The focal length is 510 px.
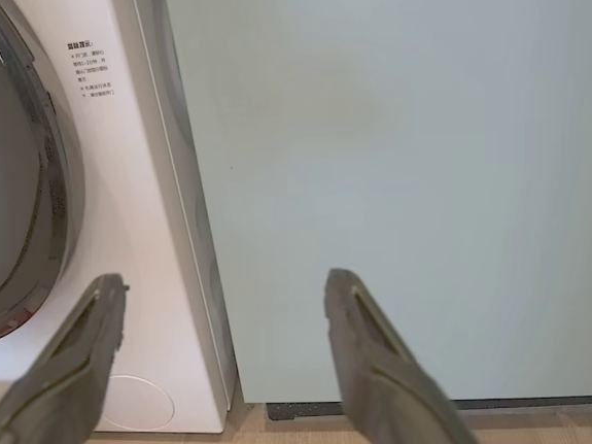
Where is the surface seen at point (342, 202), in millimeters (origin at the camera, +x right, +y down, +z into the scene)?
(42, -17, 484)

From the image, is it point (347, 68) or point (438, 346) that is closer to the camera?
point (347, 68)

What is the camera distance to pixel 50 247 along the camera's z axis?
17.60 inches

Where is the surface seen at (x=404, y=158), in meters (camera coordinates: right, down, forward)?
(0.094, -0.055, 0.462)

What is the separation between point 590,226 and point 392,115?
0.222 meters

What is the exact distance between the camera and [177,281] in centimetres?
52.6

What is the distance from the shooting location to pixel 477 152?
462mm

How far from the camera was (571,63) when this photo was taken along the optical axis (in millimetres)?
426

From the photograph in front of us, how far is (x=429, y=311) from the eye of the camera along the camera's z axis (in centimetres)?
56.0

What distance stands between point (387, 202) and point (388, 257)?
0.063 m

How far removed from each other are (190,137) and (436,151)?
220 mm

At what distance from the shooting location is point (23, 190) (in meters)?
0.424

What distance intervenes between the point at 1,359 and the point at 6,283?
0.584 ft

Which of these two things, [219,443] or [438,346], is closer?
[438,346]

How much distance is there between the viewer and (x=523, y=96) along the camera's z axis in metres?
0.438

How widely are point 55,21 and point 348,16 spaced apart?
0.235 metres

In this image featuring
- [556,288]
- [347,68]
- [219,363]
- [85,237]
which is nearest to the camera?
[347,68]

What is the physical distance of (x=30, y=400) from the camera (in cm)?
7.0

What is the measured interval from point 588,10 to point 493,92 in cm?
8.6

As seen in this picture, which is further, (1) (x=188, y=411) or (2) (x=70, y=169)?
(1) (x=188, y=411)

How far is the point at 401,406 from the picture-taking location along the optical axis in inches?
2.94

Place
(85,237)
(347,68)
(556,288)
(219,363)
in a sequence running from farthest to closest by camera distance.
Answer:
(219,363)
(556,288)
(85,237)
(347,68)

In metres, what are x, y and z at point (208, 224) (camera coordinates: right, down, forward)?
(-0.091, 0.004, 0.515)
